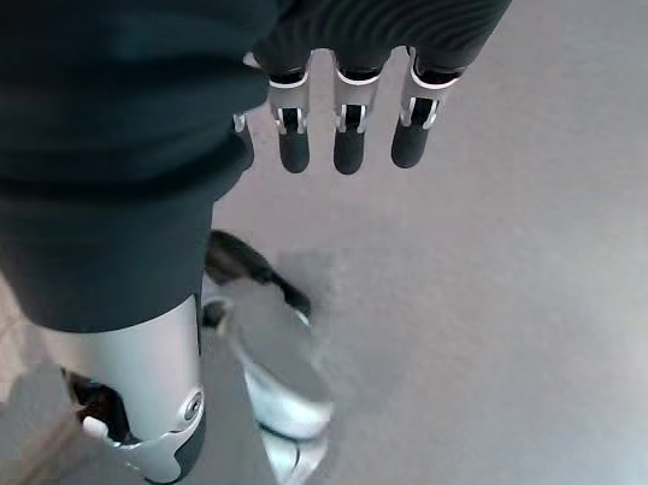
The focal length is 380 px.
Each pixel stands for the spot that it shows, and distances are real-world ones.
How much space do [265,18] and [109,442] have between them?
99 mm

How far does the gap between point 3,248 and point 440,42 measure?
0.342 feet

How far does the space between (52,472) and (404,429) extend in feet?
1.607

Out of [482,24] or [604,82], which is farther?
[604,82]

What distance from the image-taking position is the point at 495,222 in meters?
0.602

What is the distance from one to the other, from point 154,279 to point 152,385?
0.105ft

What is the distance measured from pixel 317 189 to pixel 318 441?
0.379 meters

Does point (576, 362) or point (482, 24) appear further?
point (576, 362)

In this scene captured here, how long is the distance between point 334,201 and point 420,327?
230 mm

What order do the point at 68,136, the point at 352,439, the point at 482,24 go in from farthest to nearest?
the point at 352,439 > the point at 482,24 > the point at 68,136

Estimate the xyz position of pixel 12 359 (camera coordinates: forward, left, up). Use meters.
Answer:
(0.538, 0.452, -0.170)

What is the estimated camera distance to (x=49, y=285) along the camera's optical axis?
64 mm

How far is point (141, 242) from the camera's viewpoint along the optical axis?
64 millimetres

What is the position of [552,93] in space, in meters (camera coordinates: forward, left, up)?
(0.640, -0.372, 0.244)

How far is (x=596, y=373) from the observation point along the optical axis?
579 mm

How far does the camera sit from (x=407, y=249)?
1.920ft

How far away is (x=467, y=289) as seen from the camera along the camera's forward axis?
1.914ft

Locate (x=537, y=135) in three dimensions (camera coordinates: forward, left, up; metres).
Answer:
(0.627, -0.342, 0.172)

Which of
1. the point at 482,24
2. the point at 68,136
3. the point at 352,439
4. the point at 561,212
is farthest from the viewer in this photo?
the point at 561,212

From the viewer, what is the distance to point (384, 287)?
1.886 feet

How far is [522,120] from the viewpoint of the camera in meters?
0.628

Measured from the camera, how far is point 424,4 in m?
0.085
